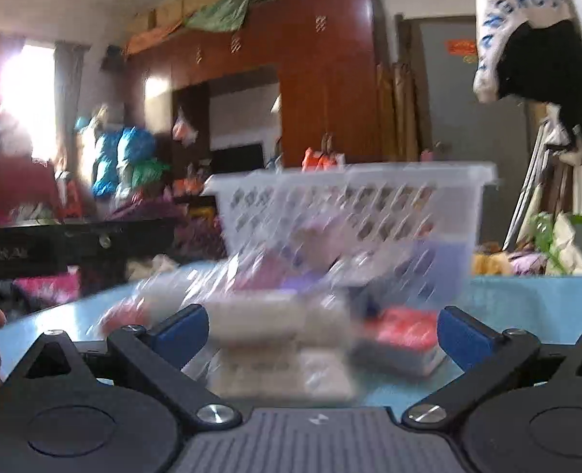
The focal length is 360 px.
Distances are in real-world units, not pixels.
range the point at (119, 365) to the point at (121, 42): 460.7 cm
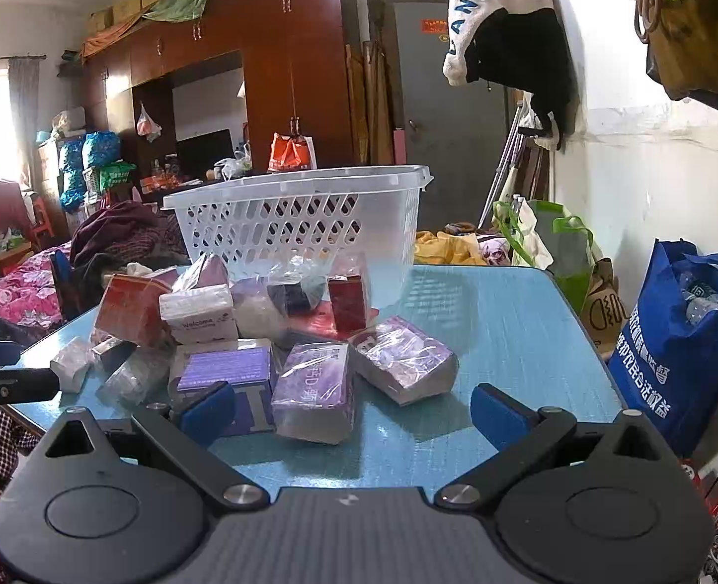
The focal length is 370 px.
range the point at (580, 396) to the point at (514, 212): 70.1 cm
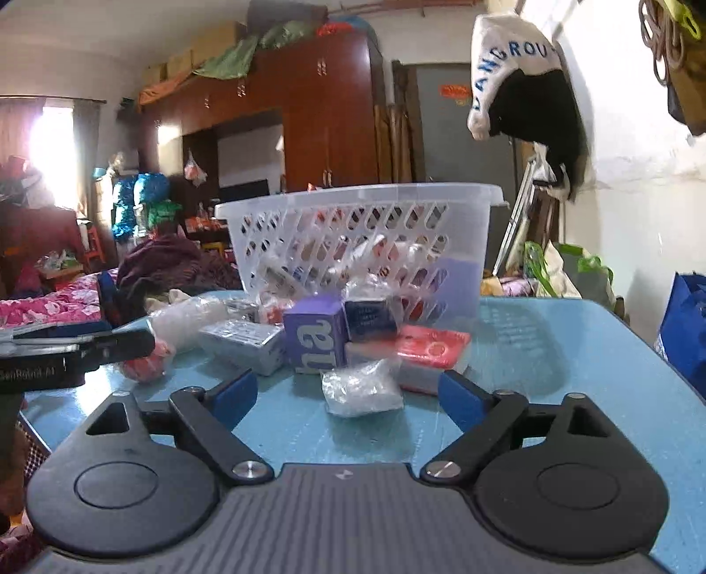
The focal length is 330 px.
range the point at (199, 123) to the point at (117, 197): 114.6 cm
